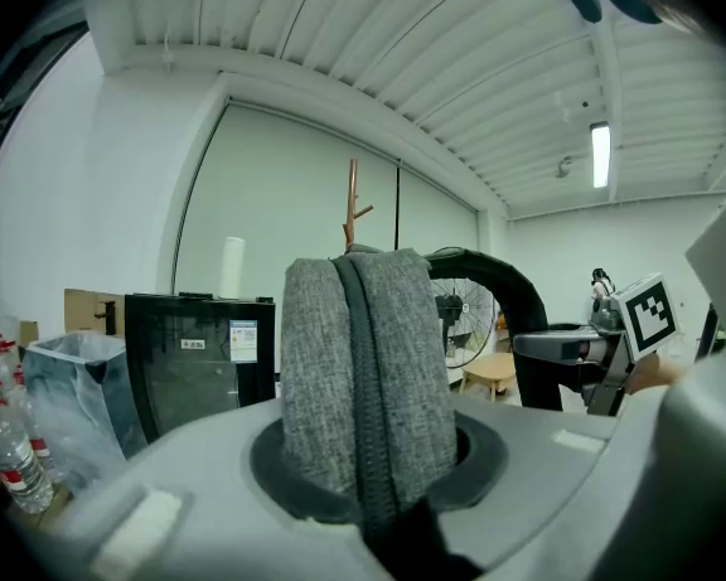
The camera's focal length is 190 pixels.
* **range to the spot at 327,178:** 1.43 meters
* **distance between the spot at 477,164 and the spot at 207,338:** 3.13 meters
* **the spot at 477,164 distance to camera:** 2.06 meters
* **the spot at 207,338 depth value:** 0.37 meters
